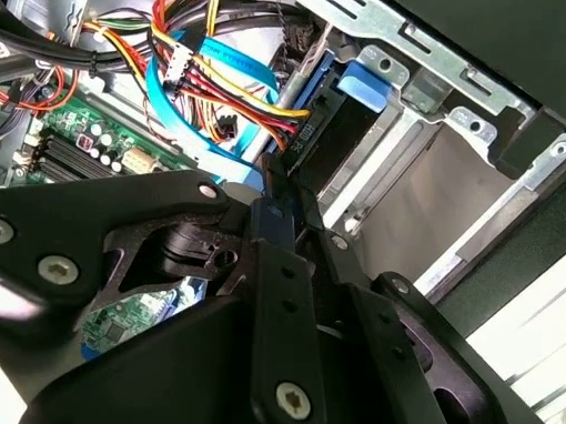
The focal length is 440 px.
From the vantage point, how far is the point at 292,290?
8.9 cm

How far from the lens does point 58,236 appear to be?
0.243 ft

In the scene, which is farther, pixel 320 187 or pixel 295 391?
pixel 320 187

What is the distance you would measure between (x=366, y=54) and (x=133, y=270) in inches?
3.76

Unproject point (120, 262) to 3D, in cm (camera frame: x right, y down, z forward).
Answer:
(-3.6, 1.1, 9.4)

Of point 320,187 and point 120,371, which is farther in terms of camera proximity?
point 320,187

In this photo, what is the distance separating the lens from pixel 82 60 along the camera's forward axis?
0.805 ft

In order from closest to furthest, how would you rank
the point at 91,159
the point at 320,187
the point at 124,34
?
the point at 320,187, the point at 124,34, the point at 91,159

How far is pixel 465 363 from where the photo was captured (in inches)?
3.98

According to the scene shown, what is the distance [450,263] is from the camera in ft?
0.519

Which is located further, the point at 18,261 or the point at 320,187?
the point at 320,187

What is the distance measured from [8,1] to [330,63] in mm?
256

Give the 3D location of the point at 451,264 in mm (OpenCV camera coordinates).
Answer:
(59, 19, 158)

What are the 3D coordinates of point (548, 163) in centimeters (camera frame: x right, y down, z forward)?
(8.2, -1.5, 14.0)

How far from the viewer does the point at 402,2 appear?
0.388 feet

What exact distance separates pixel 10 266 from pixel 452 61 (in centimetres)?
12.2

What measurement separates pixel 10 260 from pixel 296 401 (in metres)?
0.049

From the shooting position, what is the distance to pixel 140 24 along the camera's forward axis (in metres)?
0.272

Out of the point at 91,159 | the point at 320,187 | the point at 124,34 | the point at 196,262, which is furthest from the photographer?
the point at 91,159

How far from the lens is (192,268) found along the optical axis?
0.113m

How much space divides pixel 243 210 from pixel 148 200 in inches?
1.30

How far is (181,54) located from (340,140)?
0.201 ft

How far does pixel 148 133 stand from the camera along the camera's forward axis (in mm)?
313
